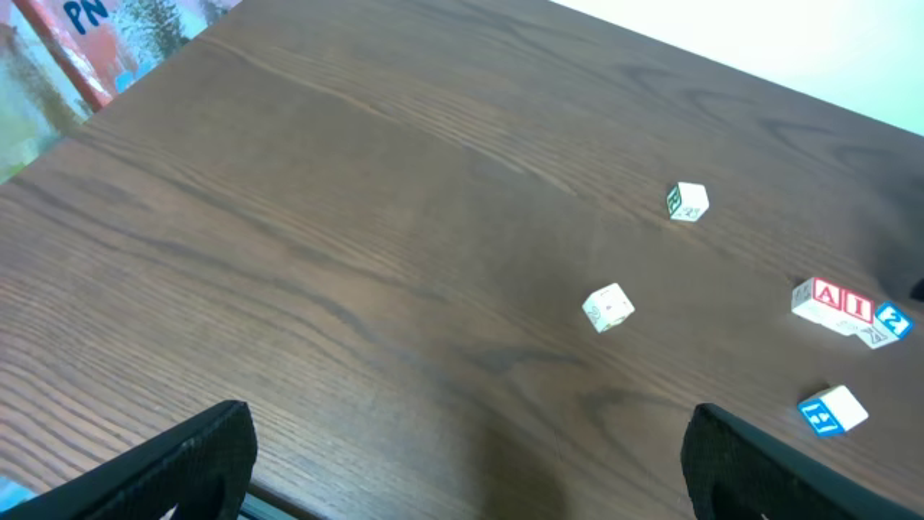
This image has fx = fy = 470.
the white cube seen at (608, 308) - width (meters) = 0.040
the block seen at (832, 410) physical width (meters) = 0.044
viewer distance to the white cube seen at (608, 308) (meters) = 0.425
